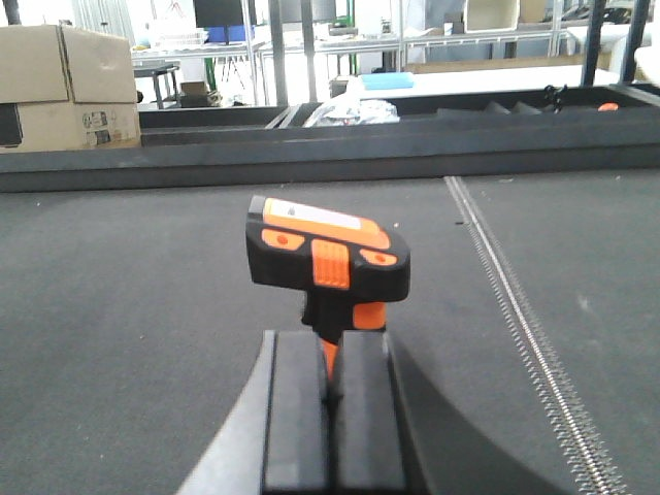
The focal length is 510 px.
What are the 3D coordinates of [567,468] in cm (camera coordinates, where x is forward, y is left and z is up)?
(34.6, -15.9, -15.9)

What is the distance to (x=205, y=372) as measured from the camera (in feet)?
1.517

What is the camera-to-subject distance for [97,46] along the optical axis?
102.1cm

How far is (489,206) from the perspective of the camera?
77.4 cm

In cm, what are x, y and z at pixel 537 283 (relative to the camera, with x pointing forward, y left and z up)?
(56.5, -22.8, -5.6)

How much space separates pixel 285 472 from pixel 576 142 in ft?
3.054

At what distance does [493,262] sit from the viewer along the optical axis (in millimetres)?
616

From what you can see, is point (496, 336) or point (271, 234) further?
point (496, 336)

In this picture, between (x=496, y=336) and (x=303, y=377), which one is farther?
(x=496, y=336)

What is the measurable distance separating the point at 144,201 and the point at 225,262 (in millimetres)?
315

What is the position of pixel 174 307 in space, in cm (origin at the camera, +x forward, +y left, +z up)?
(56.7, 17.3, -8.4)

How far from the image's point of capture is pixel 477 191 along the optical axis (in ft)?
2.756

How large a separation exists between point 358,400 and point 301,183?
853 mm

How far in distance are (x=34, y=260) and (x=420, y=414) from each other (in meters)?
0.746

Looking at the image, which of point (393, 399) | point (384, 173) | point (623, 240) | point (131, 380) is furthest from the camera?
point (384, 173)

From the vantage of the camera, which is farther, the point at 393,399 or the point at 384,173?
the point at 384,173

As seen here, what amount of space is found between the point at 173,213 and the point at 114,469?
20.21 inches

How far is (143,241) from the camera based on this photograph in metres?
0.737

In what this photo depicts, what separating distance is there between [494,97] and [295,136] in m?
1.060

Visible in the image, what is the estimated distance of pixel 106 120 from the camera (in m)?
1.061

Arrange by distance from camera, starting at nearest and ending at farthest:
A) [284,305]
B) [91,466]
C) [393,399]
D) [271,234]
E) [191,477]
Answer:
1. [191,477]
2. [393,399]
3. [271,234]
4. [91,466]
5. [284,305]

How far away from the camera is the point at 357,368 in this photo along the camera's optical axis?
0.105m

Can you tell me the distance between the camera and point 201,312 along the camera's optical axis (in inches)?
21.77
